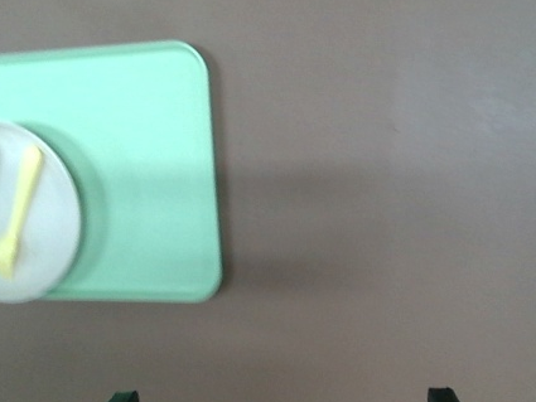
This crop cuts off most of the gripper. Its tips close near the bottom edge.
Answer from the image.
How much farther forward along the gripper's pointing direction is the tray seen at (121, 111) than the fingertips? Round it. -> 36 centimetres.
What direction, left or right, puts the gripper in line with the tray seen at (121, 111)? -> Left.
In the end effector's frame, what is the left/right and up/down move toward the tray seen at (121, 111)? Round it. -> Left by 19 centimetres, up by 13 centimetres.
